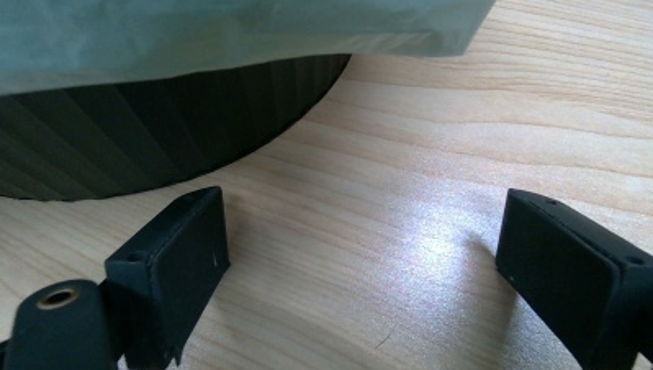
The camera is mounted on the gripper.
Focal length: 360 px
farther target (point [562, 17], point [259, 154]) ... point [562, 17]
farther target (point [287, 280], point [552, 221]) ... point [287, 280]
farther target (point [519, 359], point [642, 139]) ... point [642, 139]
